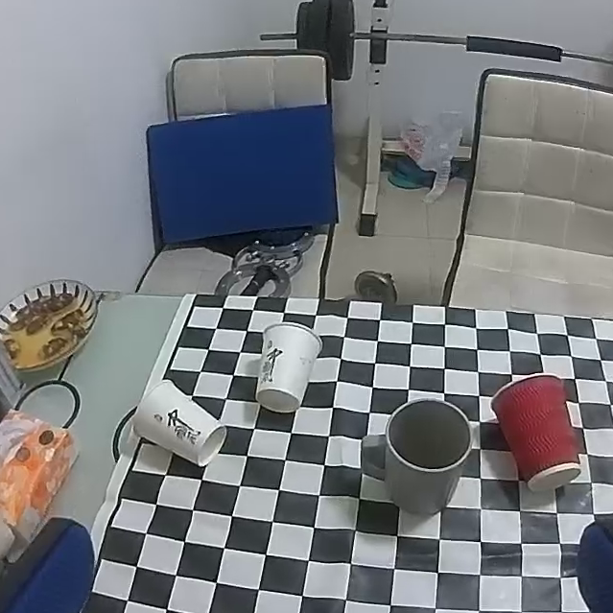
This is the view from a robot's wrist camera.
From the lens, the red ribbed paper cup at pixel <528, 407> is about 0.613 m away.
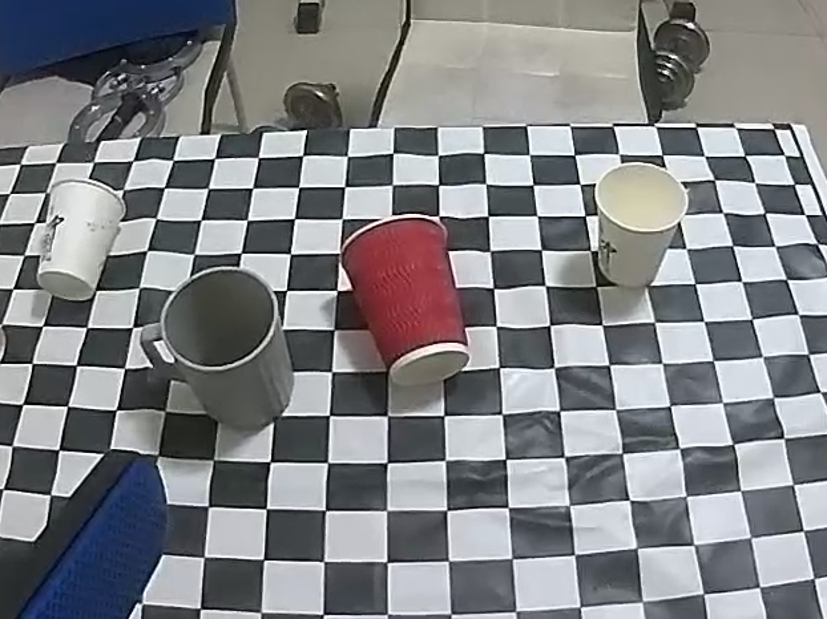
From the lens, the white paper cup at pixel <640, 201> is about 0.653 m away.
